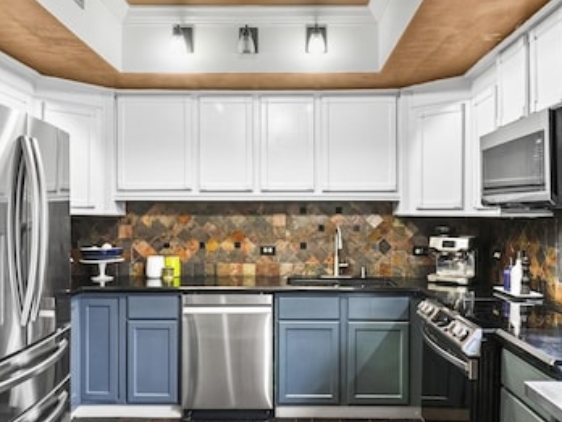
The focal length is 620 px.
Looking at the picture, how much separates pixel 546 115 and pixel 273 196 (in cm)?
233

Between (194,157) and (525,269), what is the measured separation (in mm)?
2395

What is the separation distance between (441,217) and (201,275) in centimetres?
194

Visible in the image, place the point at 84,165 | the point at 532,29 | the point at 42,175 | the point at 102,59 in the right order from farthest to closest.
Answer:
the point at 84,165 → the point at 102,59 → the point at 532,29 → the point at 42,175

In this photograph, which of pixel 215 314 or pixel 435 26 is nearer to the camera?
pixel 435 26

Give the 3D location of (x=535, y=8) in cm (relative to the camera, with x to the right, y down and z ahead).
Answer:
(114, -91, 278)

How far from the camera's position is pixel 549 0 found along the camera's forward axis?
2669 mm

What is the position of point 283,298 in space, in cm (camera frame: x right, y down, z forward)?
(2, 60, 423)

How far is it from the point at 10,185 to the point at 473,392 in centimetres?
205

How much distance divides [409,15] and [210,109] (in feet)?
6.30

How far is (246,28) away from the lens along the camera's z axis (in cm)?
406

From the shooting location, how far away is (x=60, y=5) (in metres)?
3.03

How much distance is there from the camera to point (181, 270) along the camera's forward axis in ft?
16.1

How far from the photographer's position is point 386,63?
12.5 ft

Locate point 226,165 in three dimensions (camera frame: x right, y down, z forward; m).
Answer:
(-0.40, -0.33, 4.57)

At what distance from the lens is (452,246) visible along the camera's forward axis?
4296mm

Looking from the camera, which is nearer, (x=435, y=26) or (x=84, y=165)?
(x=435, y=26)

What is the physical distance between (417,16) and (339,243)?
89.0 inches

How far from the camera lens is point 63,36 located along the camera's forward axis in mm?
3256

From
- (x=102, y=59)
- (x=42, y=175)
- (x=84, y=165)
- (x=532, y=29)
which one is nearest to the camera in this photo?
(x=42, y=175)

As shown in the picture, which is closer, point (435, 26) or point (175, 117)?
point (435, 26)

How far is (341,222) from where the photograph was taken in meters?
4.90

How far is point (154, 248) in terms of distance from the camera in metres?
4.92
